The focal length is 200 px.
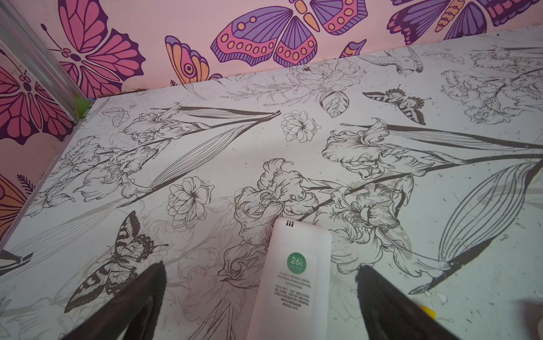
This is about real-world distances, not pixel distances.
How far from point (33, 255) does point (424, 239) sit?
0.388 meters

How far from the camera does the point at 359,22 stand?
1.305 ft

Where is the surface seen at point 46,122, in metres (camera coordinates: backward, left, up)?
(-0.327, 0.406, 0.080)

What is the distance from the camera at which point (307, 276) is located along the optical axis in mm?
160

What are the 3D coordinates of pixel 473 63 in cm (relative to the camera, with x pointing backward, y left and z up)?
(-36.6, -35.5, 17.6)

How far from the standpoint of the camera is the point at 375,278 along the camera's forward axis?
0.084 m

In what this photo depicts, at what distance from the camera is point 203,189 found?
23.2 cm

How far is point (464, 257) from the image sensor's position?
184mm

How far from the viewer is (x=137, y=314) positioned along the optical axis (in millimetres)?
75

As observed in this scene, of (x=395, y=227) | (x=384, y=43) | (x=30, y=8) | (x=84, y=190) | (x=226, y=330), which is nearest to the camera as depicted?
(x=226, y=330)

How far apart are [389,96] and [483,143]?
0.412 feet

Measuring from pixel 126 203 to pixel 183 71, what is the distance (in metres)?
0.284

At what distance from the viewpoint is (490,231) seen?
0.641 ft

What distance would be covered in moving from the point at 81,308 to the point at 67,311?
0.012m

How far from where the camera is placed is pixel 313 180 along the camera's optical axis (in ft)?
0.770

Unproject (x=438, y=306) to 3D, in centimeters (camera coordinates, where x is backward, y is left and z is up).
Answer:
(-16.3, -12.9, -9.8)

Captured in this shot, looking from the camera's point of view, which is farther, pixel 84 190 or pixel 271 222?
pixel 84 190

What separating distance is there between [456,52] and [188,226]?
1.790ft

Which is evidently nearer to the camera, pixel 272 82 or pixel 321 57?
pixel 272 82

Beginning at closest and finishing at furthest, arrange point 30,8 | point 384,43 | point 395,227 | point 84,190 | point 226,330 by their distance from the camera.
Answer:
point 226,330 → point 395,227 → point 84,190 → point 30,8 → point 384,43

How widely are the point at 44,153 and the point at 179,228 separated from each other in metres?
0.330

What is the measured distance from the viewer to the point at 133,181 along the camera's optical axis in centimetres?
24.2
